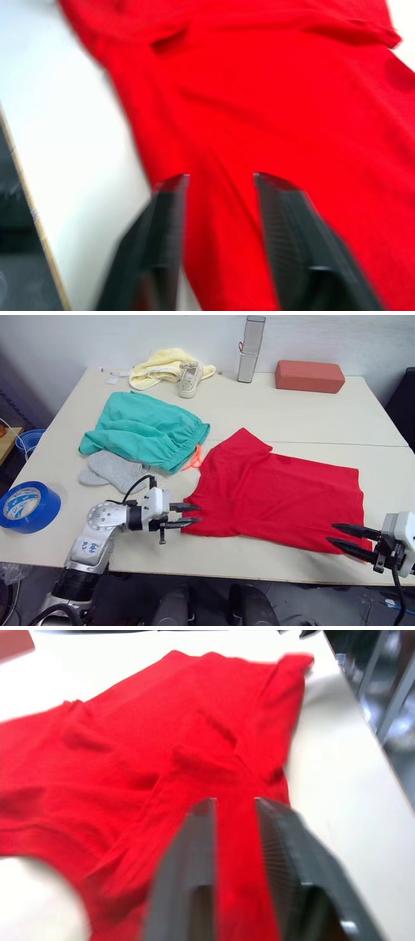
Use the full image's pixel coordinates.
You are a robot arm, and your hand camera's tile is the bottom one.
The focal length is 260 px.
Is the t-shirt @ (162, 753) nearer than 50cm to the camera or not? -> Yes
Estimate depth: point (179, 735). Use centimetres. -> 23.2cm or so.
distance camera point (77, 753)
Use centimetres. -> Somewhere near 22.5cm.
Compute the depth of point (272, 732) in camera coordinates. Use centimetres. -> Roughly 23.3cm.
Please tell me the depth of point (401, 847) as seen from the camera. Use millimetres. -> Roughly 154mm.
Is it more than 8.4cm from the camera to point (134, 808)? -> Yes
